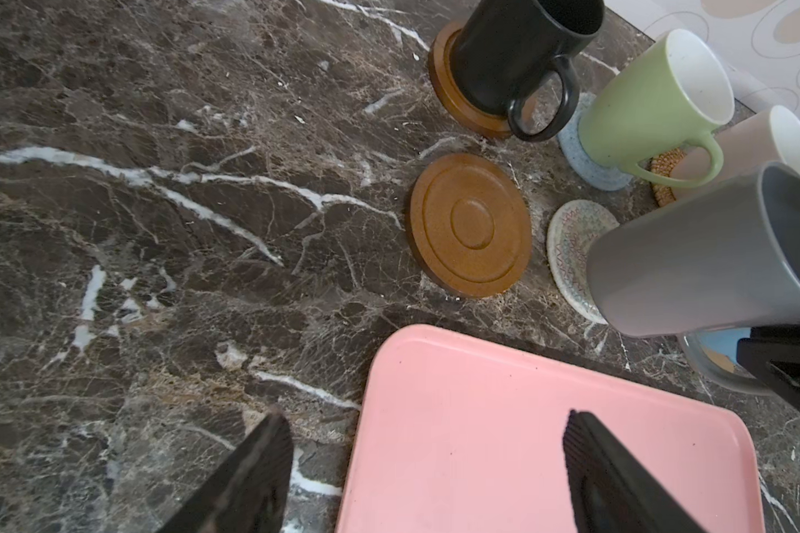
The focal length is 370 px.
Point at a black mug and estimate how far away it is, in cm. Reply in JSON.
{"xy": [523, 24], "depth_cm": 25.5}
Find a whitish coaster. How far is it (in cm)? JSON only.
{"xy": [571, 244], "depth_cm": 33.4}
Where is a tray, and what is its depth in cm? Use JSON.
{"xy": [534, 468], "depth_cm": 26.4}
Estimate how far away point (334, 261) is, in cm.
24.8
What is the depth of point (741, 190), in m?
0.19
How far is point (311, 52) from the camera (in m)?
0.28
